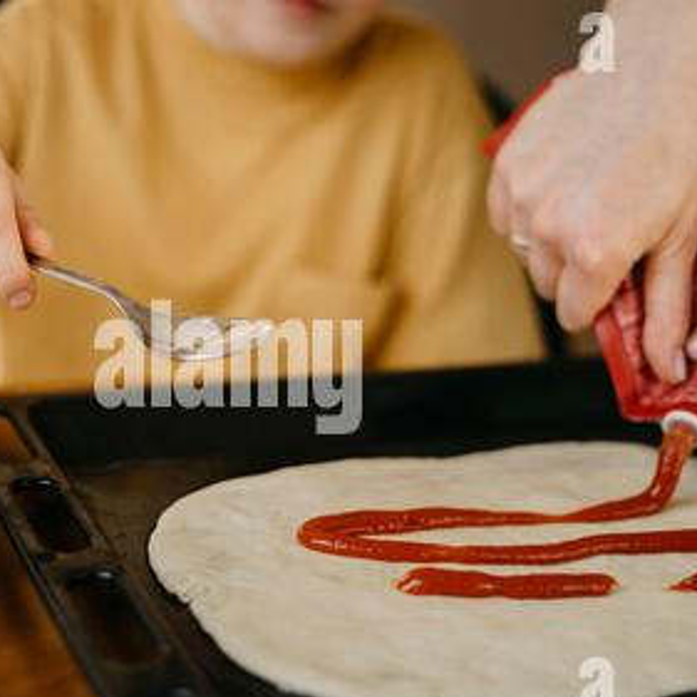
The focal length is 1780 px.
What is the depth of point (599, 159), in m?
0.855
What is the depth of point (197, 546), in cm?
79.4
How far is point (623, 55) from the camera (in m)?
0.876
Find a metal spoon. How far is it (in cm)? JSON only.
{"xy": [167, 323], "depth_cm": 84.4}
